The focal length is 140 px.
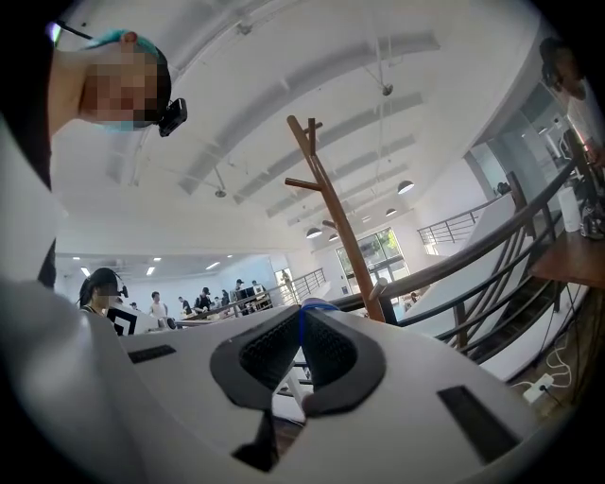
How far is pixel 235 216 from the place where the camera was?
416.3 cm

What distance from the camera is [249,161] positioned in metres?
2.78

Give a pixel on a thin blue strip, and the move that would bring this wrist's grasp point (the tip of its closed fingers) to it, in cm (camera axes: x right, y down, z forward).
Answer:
(301, 325), offset (0.6, 1.4, -0.7)

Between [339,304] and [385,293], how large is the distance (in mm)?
257

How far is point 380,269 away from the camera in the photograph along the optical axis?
6.03m

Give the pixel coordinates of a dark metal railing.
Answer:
[472, 247]

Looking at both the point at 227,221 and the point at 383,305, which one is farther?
the point at 227,221

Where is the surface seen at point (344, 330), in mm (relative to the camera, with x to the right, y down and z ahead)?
(23, 51, 70)

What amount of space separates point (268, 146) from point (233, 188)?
4.508 feet

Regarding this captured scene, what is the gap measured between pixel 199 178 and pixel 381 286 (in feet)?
11.58

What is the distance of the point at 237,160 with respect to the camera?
260.8cm

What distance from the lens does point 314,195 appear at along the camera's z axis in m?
4.74

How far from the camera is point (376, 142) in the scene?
3162 millimetres

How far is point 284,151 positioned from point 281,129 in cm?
58.4

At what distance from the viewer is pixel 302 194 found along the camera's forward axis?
14.967 ft

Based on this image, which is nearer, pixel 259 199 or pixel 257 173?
pixel 257 173

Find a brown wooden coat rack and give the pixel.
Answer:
(331, 203)

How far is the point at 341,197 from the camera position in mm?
5219

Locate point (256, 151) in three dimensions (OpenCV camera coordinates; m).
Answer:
(-0.967, -1.829, 2.642)

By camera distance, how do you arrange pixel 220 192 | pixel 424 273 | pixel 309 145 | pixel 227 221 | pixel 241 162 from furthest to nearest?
pixel 227 221 → pixel 241 162 → pixel 220 192 → pixel 424 273 → pixel 309 145
